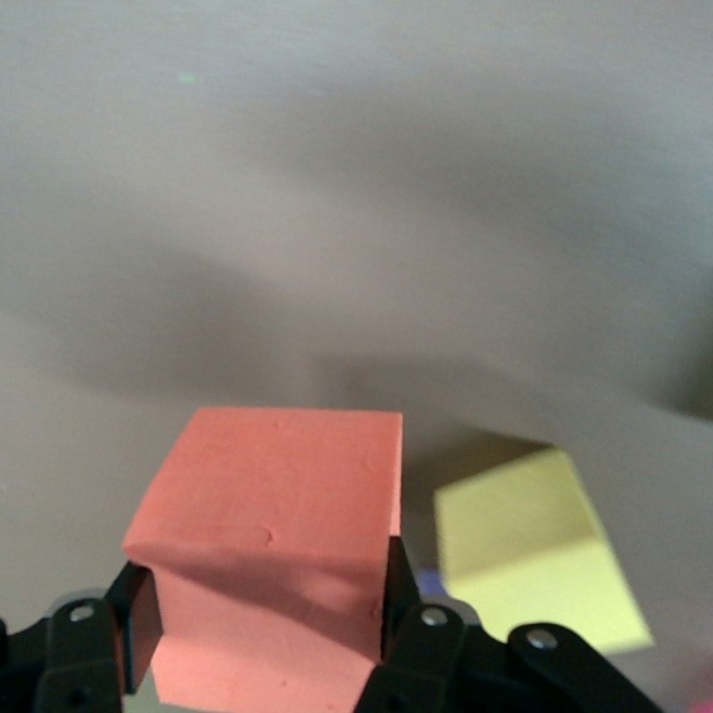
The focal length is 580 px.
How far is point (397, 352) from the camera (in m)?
0.252
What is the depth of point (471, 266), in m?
0.230
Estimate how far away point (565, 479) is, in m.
0.245
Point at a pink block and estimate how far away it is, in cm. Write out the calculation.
Location: (266, 519)
Edges: (129, 558), (385, 563)
Apparent size = √((385 - 129)² + (563 - 558)²) = 256 px
True size ≈ 5.9 cm
Depth = focal length · true size / apparent size = 580 · 5.9 / 256 = 13.4 cm
